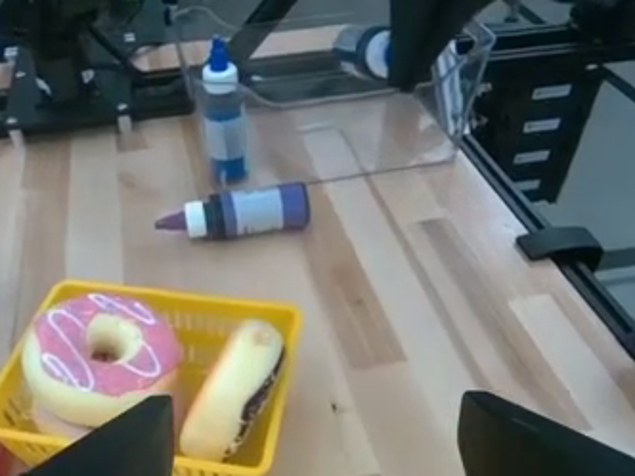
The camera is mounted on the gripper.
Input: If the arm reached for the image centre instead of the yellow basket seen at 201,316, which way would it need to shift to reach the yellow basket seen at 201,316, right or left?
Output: left
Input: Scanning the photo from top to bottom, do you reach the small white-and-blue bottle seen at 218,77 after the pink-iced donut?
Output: no
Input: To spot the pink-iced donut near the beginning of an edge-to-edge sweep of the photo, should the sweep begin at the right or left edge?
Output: left
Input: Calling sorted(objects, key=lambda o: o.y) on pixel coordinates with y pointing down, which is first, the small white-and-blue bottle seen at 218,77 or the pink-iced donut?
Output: the small white-and-blue bottle
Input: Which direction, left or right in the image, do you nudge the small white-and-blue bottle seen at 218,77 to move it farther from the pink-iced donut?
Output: right
